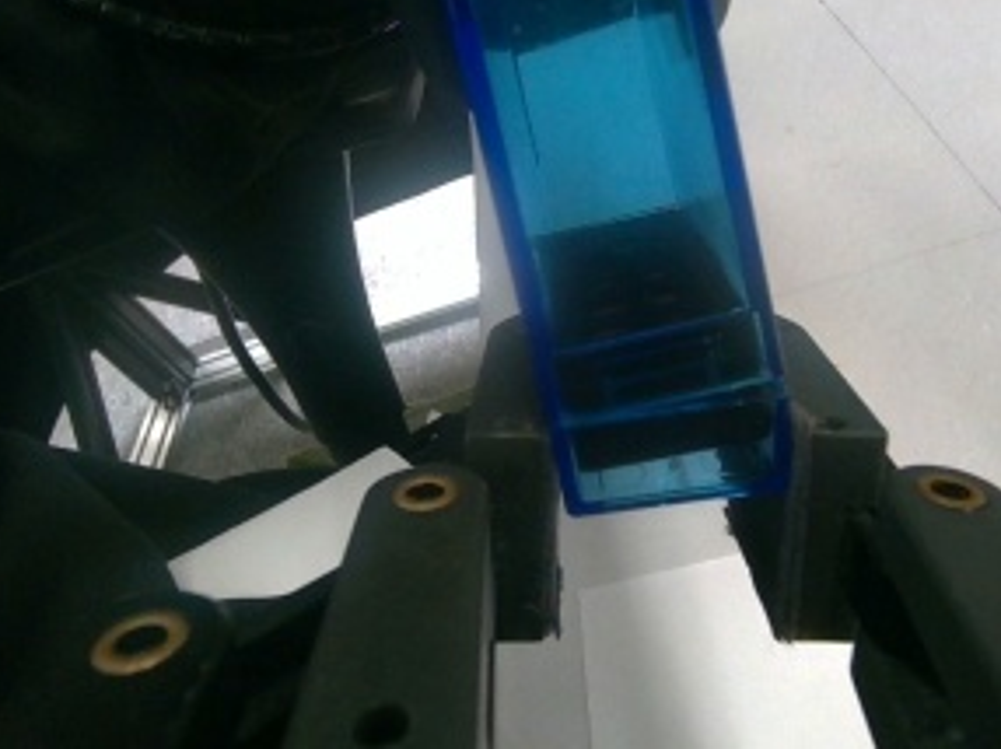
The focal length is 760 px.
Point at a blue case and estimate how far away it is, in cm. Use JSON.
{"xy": [621, 204], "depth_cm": 8.0}
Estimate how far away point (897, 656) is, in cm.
7.0
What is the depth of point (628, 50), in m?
0.08
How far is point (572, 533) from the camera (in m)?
0.24
